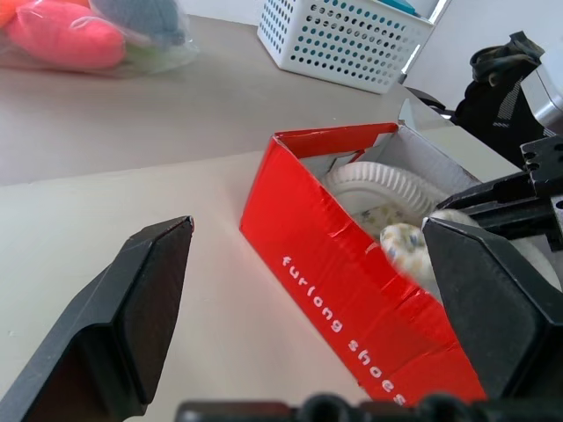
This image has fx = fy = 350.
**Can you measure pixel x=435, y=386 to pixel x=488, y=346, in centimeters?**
approximately 10.7 centimeters

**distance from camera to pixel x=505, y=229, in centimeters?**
approximately 19.5 centimeters

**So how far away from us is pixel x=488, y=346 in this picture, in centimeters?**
approximately 7.3 centimeters

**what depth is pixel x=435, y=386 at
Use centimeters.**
approximately 16.2 centimeters

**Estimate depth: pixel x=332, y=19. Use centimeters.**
approximately 45.9 centimeters

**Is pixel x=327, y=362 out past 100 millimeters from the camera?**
yes

